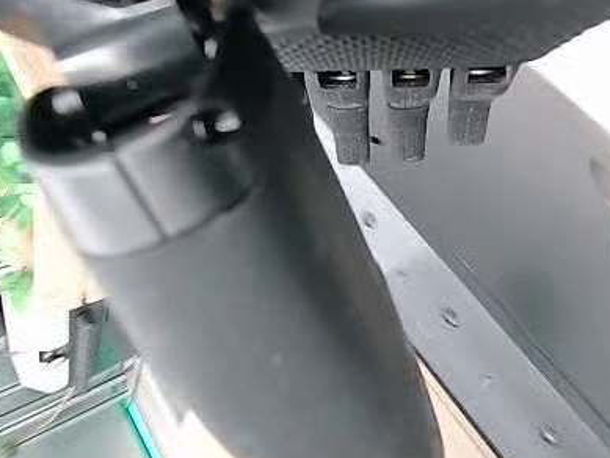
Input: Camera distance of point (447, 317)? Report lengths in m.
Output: approx. 0.319 m
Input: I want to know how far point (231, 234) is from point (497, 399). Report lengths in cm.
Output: approx. 27.8 cm
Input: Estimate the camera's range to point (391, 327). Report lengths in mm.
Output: approx. 94 mm
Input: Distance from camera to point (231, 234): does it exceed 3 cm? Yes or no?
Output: yes
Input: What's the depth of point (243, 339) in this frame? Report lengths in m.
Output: approx. 0.075 m
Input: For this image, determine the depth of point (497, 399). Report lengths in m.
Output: approx. 0.289 m
